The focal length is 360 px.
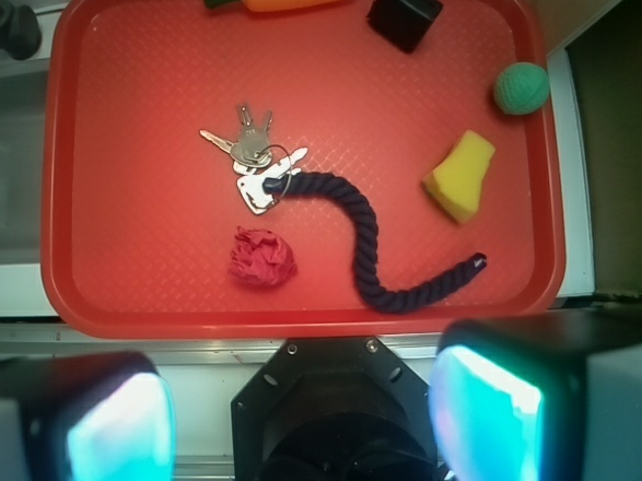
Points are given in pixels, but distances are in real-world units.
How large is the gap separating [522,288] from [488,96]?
0.162 m

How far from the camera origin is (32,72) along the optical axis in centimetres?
28.3

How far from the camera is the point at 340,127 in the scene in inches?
11.50

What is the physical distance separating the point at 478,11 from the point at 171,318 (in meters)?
0.366

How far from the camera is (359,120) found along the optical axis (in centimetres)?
29.4

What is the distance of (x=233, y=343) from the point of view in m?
0.276

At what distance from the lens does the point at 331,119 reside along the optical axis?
29.2 cm

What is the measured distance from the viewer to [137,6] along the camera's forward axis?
0.948 ft

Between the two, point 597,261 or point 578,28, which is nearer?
point 578,28

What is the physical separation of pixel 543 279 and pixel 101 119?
0.380 m

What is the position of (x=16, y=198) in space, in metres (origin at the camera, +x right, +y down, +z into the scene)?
(-0.253, -0.036, 0.276)

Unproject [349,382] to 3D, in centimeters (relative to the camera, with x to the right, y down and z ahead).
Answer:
(2.0, 9.9, 25.1)

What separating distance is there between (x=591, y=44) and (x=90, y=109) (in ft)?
1.386

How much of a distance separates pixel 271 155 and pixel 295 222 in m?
0.055

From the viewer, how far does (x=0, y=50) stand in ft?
0.926

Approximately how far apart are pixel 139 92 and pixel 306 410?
0.899 feet

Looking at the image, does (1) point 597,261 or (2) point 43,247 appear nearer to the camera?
(2) point 43,247

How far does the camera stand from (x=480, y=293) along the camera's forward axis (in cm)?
28.9

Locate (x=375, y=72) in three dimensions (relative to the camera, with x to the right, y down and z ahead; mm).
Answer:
(45, -139, 297)

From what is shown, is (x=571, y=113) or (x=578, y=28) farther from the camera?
(x=571, y=113)

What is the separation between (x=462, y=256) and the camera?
0.291 m
